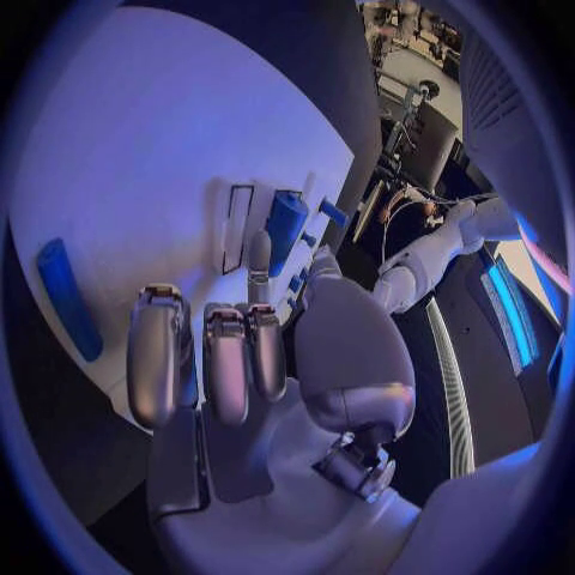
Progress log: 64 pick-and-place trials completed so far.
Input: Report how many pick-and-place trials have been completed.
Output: 64 trials
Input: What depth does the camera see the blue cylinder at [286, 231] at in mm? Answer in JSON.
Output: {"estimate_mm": 120}
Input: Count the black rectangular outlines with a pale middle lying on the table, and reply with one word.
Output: One
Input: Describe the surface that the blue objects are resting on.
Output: a smooth white tabletop
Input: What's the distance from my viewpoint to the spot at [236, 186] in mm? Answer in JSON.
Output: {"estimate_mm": 85}
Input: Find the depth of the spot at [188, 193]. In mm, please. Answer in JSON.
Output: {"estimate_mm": 74}
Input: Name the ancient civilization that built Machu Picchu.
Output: Machu Picchu was built by the Inca civilization.
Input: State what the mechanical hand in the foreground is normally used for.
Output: gripping and handling objects
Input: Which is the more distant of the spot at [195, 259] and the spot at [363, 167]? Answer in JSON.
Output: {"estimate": "spot at [363, 167]"}
